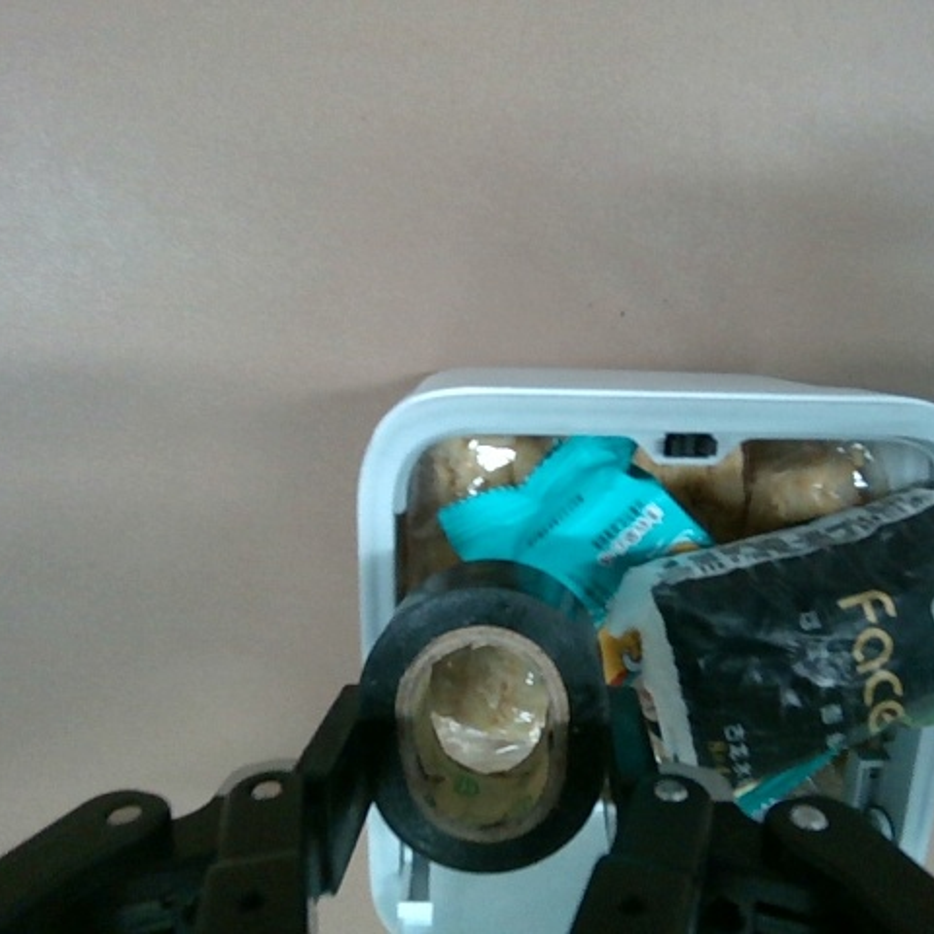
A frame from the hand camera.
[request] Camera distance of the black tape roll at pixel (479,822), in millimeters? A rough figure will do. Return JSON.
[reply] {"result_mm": 141}
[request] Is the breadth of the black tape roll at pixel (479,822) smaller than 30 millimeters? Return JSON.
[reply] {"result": false}
